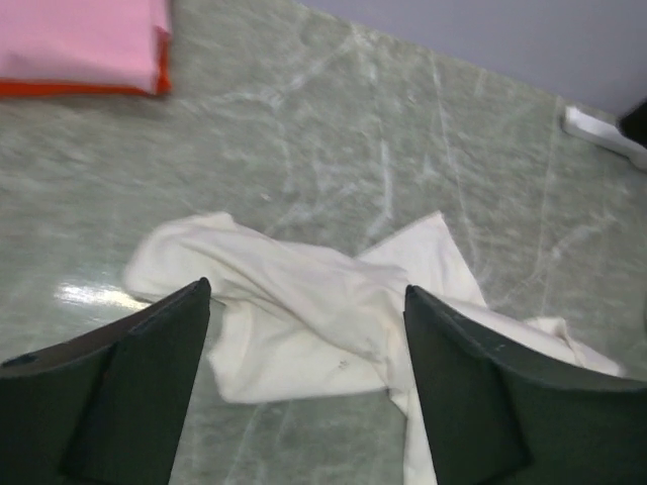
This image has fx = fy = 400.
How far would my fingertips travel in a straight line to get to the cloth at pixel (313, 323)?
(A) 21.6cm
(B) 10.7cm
(A)
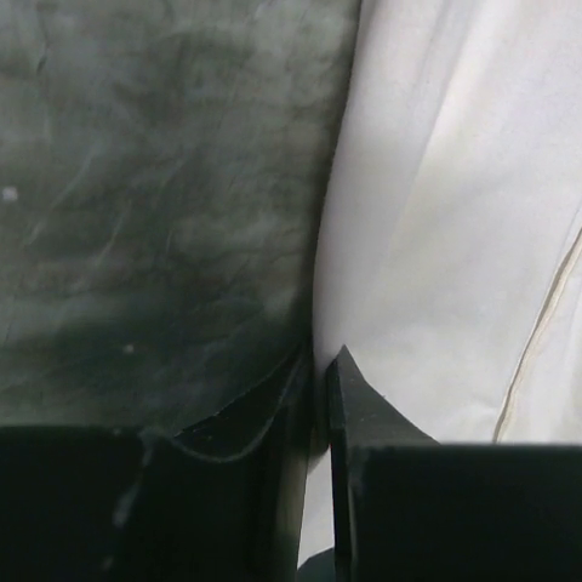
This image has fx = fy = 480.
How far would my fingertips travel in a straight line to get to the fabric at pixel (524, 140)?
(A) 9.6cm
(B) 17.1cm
(A)
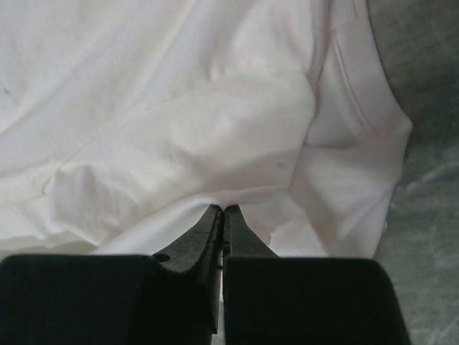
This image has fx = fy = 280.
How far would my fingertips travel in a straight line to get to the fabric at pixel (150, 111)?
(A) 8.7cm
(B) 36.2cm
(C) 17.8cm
(A)
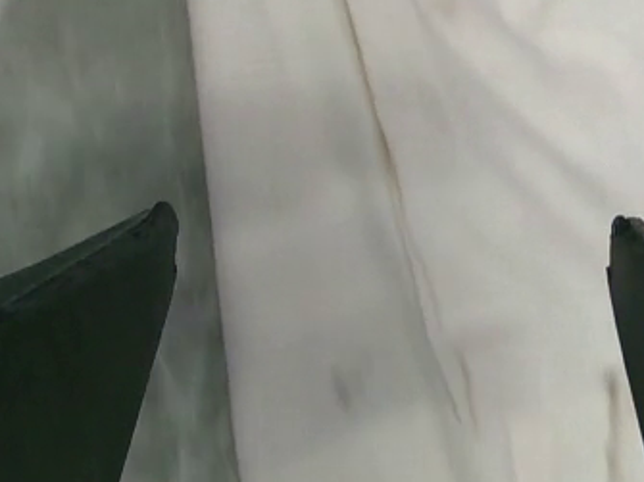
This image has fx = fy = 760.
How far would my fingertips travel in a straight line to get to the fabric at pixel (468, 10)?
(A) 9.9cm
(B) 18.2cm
(B)
